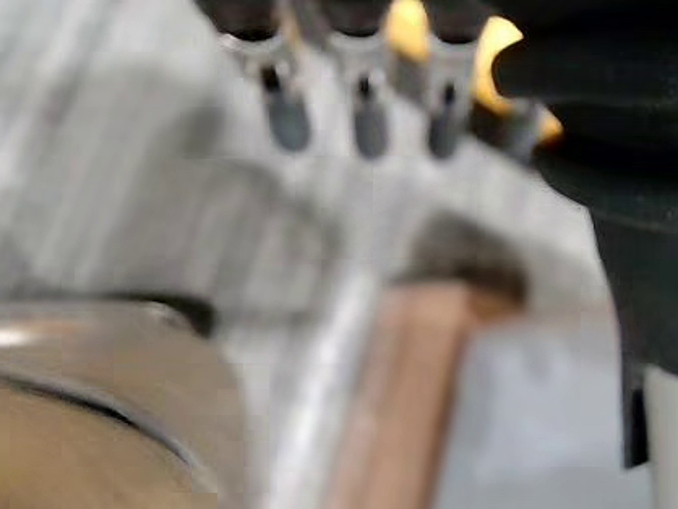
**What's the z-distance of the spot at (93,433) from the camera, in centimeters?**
12.9 cm.

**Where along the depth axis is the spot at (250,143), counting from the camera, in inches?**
21.8 in.

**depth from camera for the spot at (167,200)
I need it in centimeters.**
51.9 cm.

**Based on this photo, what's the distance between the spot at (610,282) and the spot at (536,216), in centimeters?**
69.2 cm.

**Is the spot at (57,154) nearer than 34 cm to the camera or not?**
No.

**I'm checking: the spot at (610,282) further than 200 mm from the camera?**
No.

